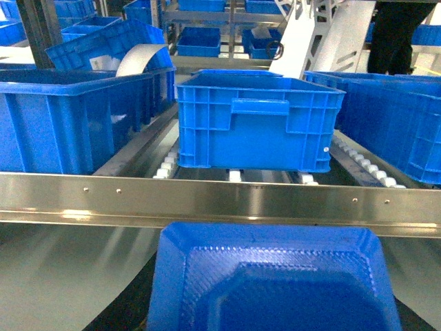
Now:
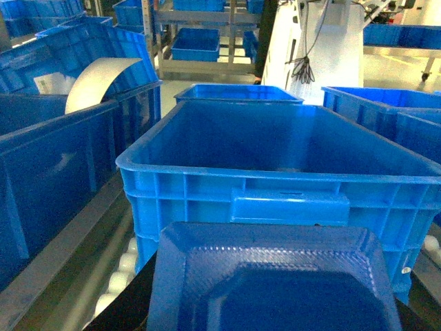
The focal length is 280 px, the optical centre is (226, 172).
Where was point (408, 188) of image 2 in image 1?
[319, 97]
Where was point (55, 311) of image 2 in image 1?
[135, 175]
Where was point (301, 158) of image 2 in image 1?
hidden
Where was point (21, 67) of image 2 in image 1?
[82, 51]
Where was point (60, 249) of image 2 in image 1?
[131, 149]
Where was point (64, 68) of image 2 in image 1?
[111, 52]
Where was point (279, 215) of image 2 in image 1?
[255, 109]
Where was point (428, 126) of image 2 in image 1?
[363, 86]
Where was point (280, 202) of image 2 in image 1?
[255, 102]
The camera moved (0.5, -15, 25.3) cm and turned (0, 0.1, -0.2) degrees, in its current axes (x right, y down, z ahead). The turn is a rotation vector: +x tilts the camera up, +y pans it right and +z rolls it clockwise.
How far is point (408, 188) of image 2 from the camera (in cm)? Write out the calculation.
Match in image 1: (319, 97)
Lens distortion: small
Corrected for the turn = (319, 97) rotated by (0, -0.1, 0.2) degrees = (319, 97)
Shift in y = 97 - 188 = -91 px
Pixels from centre = 97 - 172 = -75 px
Depth = (focal length · move down - pixels from centre · move ahead) / shift = (280 · (-15) - (-75) · 25.3) / (-91) = (-4200 - (-1897.5)) / (-91) = -2302.5 / (-91) = 25.3 cm
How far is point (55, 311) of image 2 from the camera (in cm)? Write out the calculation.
Match in image 1: (135, 175)
Lens distortion: small
Corrected for the turn = (135, 175) rotated by (0, -0.1, 0.2) degrees = (134, 175)
Shift in y = 175 - 311 = -136 px
Pixels from centre = 175 - 172 = 3 px
Depth = (focal length · move down - pixels from centre · move ahead) / shift = (280 · (-15) - 3 · 25.3) / (-136) = (-4200 - 75.9) / (-136) = -4275.9 / (-136) = 31.4 cm
